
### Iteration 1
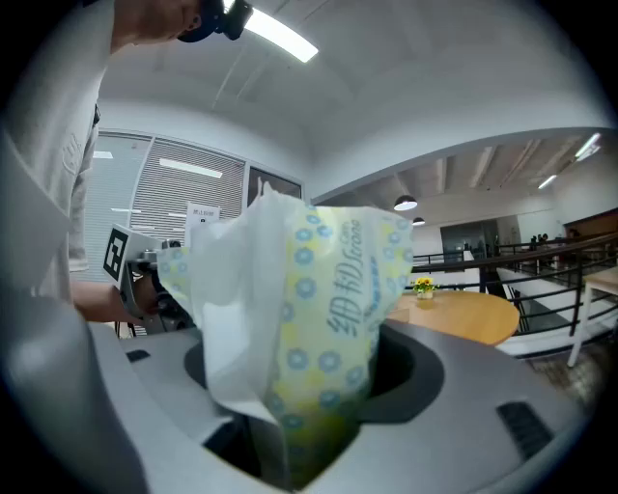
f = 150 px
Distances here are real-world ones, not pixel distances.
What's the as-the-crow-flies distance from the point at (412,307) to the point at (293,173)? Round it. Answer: 2.2m
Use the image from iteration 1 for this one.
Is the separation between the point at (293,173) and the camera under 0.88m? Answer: no

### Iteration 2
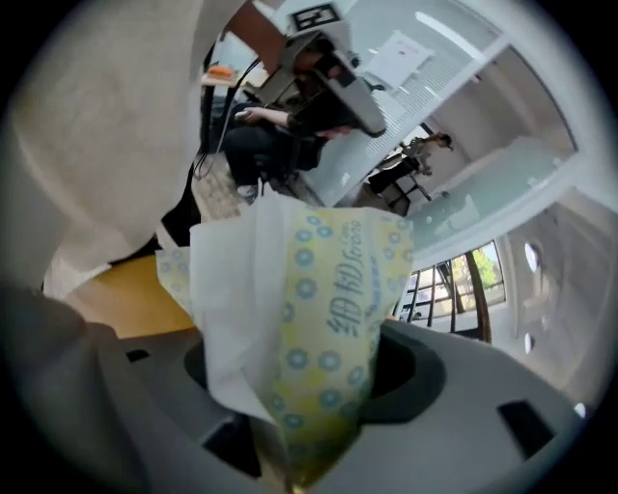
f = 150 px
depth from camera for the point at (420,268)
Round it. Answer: 1.2m
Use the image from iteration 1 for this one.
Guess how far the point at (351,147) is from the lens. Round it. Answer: 1.8m
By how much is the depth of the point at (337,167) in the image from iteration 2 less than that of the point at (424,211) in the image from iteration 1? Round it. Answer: 3.7m
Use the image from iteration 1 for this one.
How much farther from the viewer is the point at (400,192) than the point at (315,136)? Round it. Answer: 2.5m
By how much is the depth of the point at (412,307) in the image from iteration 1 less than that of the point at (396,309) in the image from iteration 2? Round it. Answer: 0.5m
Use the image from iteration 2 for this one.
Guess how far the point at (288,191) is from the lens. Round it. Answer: 1.5m
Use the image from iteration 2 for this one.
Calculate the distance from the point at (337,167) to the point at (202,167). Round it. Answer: 1.4m
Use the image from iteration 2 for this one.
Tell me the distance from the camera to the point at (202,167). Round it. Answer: 1.2m
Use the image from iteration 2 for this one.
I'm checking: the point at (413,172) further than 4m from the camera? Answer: no
